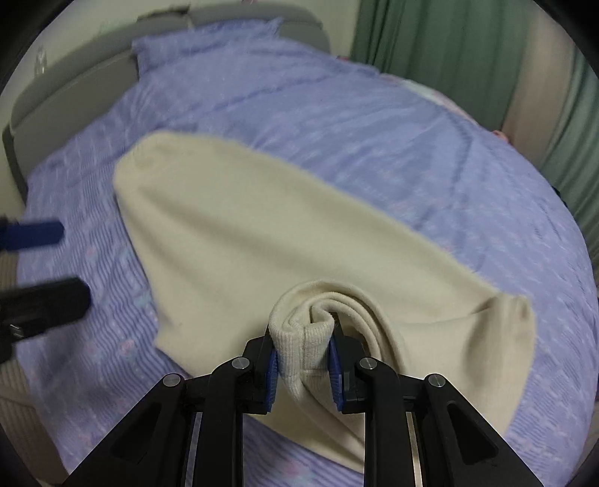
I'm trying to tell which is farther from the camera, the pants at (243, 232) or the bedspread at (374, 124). For the pants at (243, 232) versus the bedspread at (374, 124), the deeper object is the bedspread.
